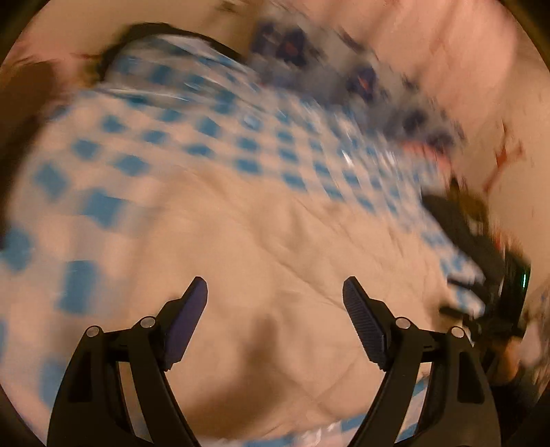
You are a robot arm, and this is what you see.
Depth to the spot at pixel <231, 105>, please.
53.3 cm
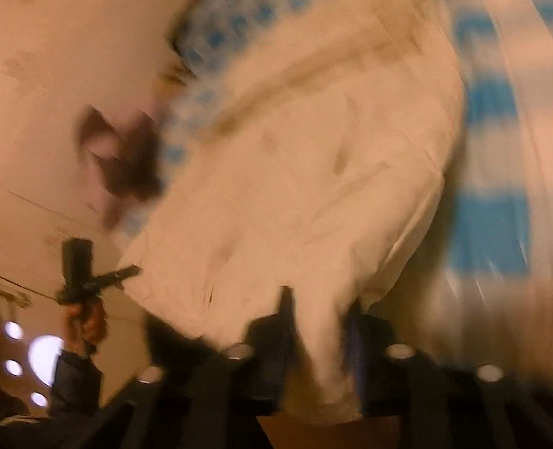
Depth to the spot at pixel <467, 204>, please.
17.4 cm
